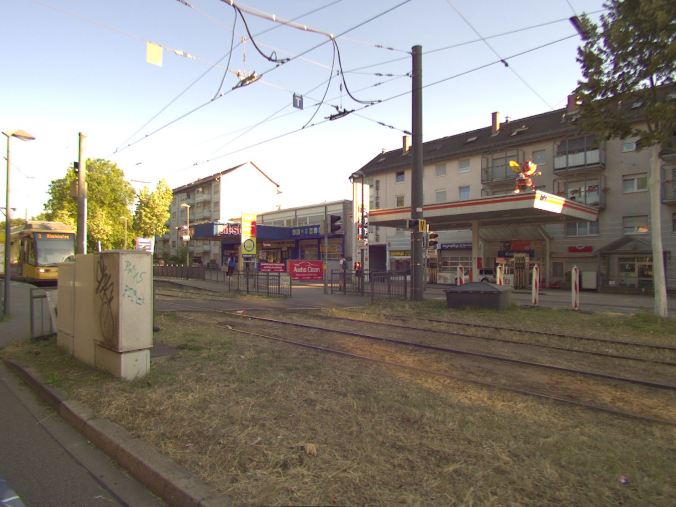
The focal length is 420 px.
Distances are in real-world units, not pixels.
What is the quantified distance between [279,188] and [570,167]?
5040 centimetres

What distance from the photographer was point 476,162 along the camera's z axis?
39.7 metres

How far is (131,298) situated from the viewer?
4.46 m

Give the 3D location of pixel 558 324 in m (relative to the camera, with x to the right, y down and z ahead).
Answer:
(4.86, 1.52, 9.67)

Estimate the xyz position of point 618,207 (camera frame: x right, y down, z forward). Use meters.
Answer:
(20.30, -3.28, 32.01)

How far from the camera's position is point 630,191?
31.8m

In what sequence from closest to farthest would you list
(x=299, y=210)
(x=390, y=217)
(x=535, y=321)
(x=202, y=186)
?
(x=535, y=321) < (x=390, y=217) < (x=299, y=210) < (x=202, y=186)

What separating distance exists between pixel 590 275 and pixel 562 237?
4.56 metres

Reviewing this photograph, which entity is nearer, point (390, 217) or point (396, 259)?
point (390, 217)

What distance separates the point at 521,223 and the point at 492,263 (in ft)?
18.4

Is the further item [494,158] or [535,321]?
[494,158]

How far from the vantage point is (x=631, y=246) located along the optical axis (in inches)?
1238

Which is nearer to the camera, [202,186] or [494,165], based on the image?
[494,165]

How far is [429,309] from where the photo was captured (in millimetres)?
12070

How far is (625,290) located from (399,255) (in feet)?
68.1

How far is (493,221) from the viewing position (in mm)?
29881

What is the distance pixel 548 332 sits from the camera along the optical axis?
8770mm

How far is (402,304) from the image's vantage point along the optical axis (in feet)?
43.3

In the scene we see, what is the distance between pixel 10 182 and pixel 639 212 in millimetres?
36161

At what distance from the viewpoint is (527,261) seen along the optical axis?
27872mm

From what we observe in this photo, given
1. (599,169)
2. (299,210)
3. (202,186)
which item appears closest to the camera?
(599,169)

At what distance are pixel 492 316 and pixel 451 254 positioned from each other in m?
31.8

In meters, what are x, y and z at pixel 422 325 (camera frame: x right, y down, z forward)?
(1.93, 1.62, 9.88)
